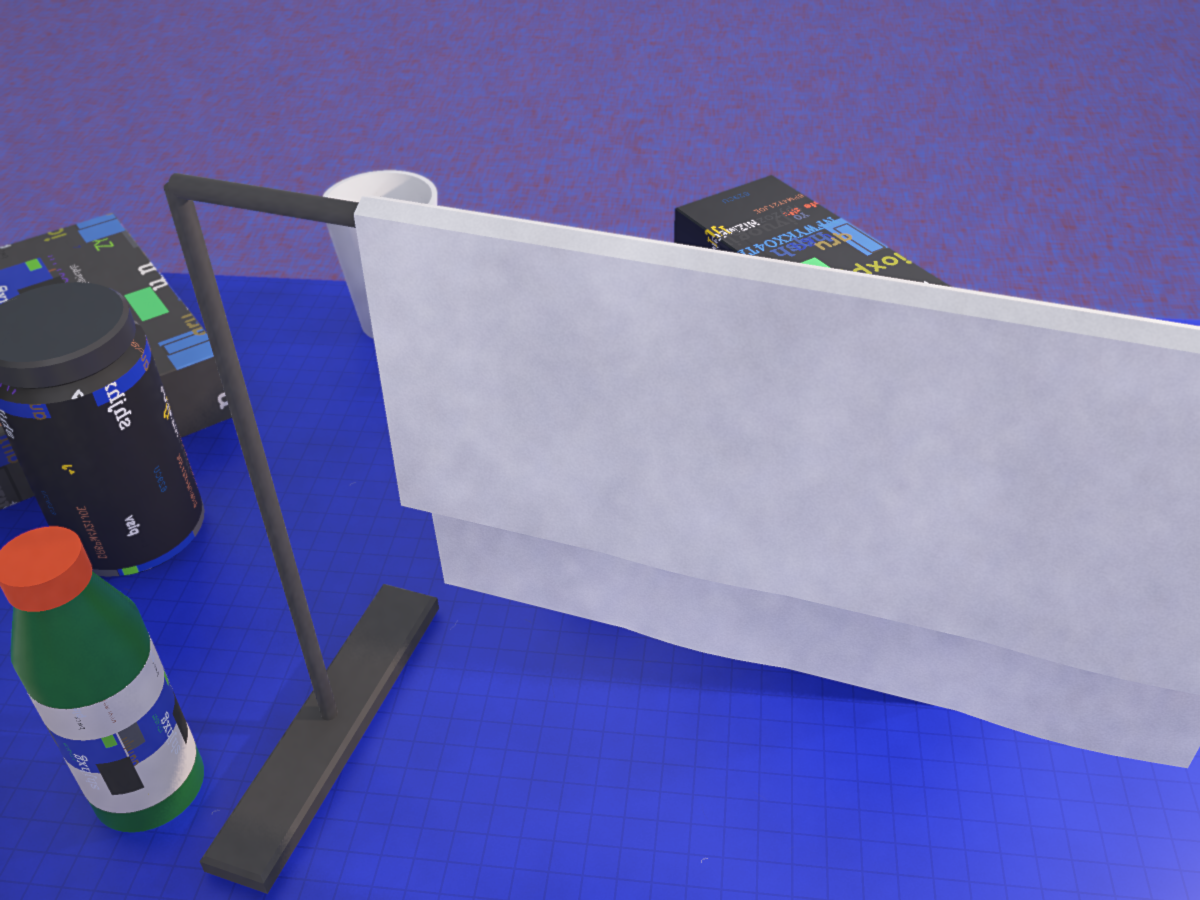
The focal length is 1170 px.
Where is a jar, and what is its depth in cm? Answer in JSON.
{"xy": [95, 426], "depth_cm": 54.1}
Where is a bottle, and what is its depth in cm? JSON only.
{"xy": [98, 683], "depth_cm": 43.5}
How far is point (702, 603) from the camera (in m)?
0.403
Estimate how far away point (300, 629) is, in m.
0.480
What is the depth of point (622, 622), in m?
0.428
